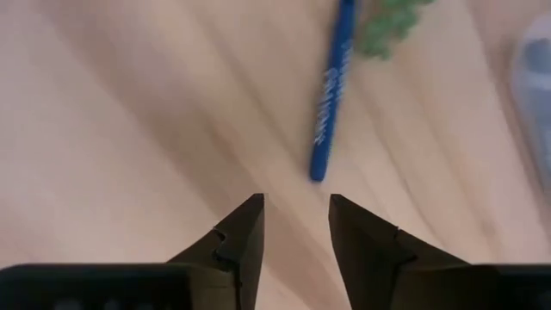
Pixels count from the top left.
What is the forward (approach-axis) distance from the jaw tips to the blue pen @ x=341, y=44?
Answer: Something like 2.7 centimetres.
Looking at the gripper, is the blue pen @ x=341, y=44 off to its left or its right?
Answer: Easy: right.
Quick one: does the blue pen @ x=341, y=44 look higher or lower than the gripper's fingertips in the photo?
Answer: In the photo, the blue pen @ x=341, y=44 appears higher than the gripper's fingertips.
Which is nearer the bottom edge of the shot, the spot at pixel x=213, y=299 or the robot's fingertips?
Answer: The spot at pixel x=213, y=299 is nearer the bottom of the shot than the robot's fingertips.
